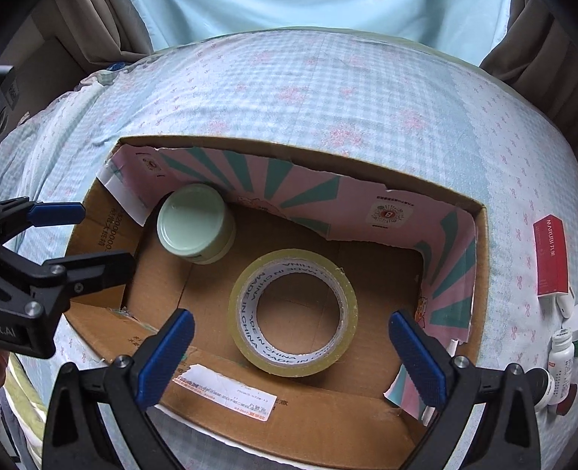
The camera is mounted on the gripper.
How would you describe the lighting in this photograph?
The scene is lit brightly enough for the objects to be seen clearly.
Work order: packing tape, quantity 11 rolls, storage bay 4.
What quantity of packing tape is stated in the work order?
11 rolls
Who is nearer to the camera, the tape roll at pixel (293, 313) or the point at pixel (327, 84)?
The tape roll
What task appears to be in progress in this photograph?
Placing items in, or removing them from, a box
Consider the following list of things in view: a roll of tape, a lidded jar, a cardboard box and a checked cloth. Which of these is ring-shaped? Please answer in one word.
Tape
